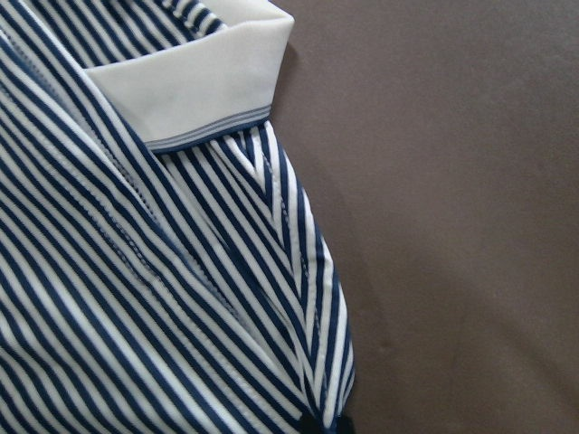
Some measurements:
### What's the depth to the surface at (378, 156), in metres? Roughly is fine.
Around 0.16 m.

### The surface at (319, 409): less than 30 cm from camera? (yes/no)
Yes.

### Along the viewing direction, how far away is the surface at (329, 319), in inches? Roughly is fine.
Around 6 in.

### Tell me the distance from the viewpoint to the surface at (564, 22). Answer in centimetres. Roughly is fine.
Around 17 cm.

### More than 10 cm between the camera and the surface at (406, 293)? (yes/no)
Yes.

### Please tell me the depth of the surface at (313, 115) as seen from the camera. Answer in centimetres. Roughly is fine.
Around 17 cm.

